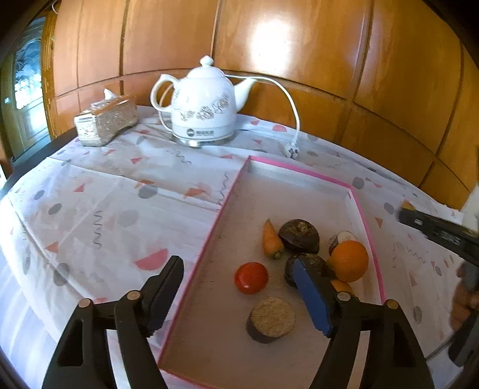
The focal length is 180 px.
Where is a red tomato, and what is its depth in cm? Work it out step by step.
Position in the image: (251, 277)
Edge pixels: (233, 278), (268, 278)
Size in pixels = 268 − 233 = 35 px
Real size ≈ 2.9 cm
Depth = focal length × real size ÷ size in pixels = 180 × 2.9 ÷ 35 = 14.9 cm
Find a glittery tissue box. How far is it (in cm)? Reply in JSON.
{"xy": [105, 121], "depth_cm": 32.8}
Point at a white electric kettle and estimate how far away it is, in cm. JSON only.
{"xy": [204, 105], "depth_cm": 30.5}
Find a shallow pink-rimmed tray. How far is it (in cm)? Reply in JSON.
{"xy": [233, 193], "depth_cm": 22.8}
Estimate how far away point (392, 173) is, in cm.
40.5
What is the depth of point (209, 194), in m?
0.251
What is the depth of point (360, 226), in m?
0.212
